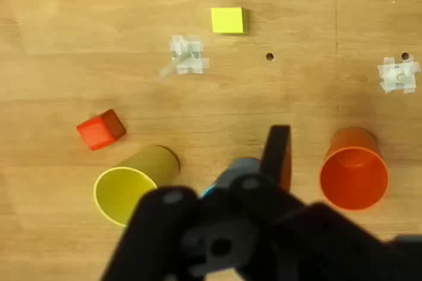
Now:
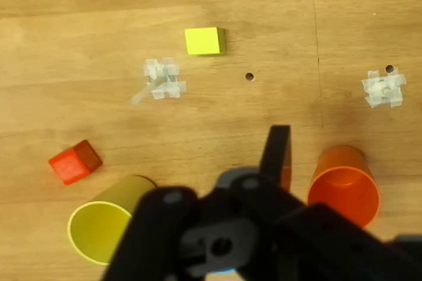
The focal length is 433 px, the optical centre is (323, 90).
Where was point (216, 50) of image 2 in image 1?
[240, 30]
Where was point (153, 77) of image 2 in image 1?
[178, 53]
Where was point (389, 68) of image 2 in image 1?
[404, 55]
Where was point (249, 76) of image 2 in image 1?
[270, 56]
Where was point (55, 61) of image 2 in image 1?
[87, 33]
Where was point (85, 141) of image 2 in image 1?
[111, 110]
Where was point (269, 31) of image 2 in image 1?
[291, 14]
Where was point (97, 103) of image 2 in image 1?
[124, 75]
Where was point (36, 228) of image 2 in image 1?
[62, 190]
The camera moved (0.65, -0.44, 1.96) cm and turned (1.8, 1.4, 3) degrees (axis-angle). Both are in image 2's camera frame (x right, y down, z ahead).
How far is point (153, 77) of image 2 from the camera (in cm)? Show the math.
Match in image 1: (178, 53)
Lens distortion: small
With the camera's turn undone = (178, 53) rotated by (-1.8, -1.4, -3) degrees = (165, 74)
Disparity in x = 165 − 153 = 12 px
Pixels from centre = 165 − 323 = -158 px
Depth = (focal length × move right − pixels from centre × move ahead) ÷ disparity = (433 × 0.65 − (-158) × 1.96) ÷ 12 = (281.45 − (-309.68)) ÷ 12 = 591.13 ÷ 12 = 49.3 cm
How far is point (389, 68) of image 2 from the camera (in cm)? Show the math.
Match in image 1: (404, 55)
Lens distortion: small
With the camera's turn undone = (404, 55) rotated by (-1.8, -1.4, -3) degrees = (391, 65)
Disparity in y = 65 − 68 = -3 px, too small to triangulate
Estimated depth ≈ 49.3 cm
